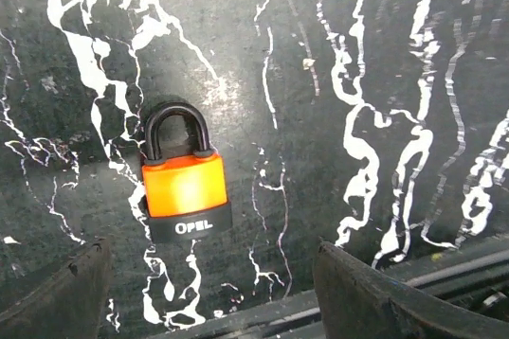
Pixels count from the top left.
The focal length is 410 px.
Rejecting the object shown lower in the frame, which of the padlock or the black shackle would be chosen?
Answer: The black shackle.
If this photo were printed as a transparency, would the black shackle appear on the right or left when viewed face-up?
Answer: Left.
